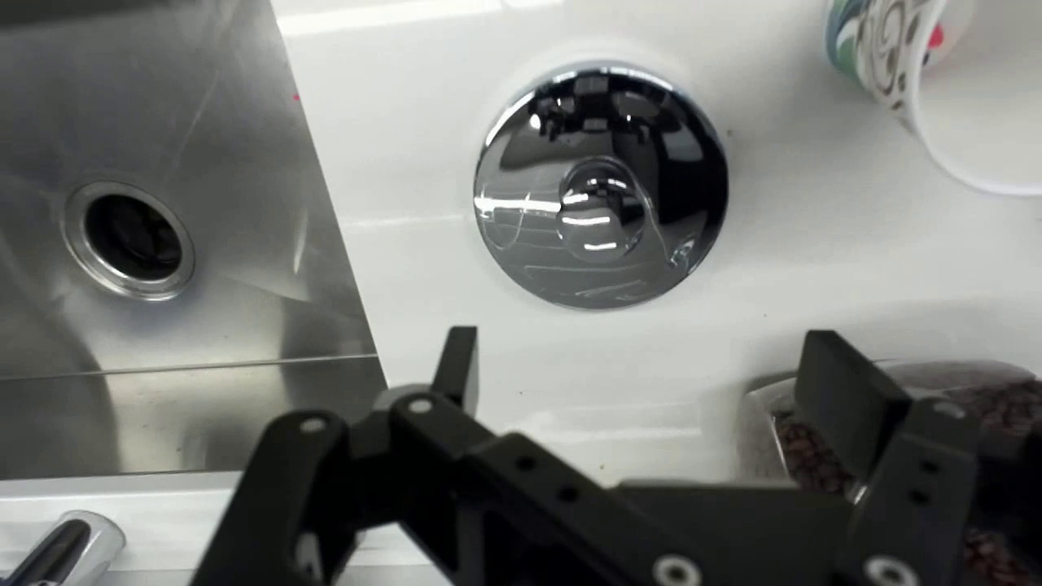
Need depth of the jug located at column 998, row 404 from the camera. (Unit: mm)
271 millimeters

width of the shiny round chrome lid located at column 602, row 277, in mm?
122 millimeters

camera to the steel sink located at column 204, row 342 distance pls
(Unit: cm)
60.5 centimeters

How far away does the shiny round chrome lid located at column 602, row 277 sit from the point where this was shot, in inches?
12.4 inches

